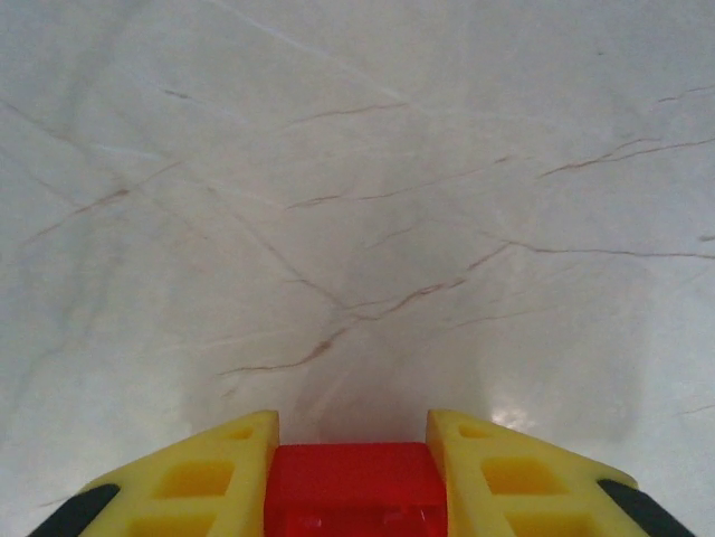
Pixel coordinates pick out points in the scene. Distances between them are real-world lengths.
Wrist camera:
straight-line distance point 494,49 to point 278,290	66 millimetres.
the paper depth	Paper not visible.
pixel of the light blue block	Not found.
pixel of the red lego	355,487
